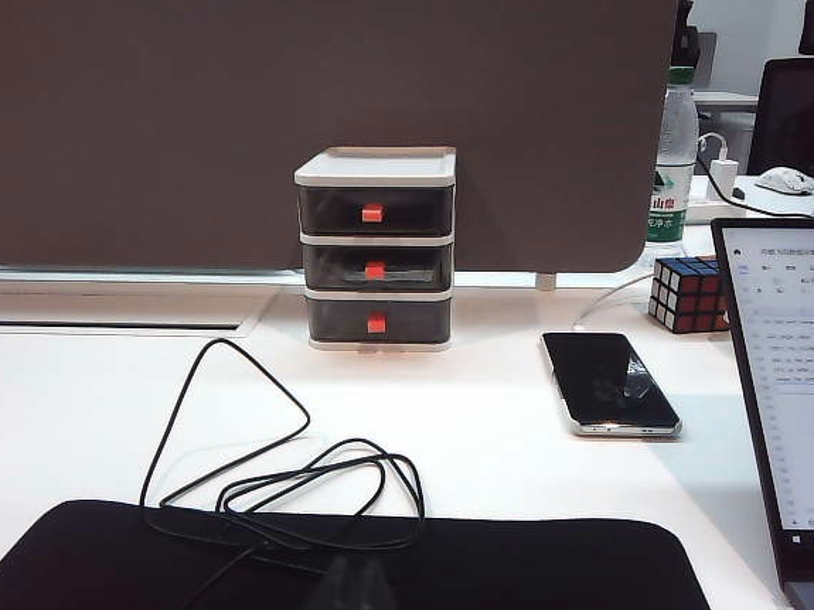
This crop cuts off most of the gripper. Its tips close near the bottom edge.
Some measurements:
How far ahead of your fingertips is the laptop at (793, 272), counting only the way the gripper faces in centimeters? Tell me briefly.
About 28.4 cm along the axis.

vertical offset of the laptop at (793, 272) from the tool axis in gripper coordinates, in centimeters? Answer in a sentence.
You'd move 8.3 cm down.

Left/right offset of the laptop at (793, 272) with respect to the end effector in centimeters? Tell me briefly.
Looks like 22.1 cm to the right.

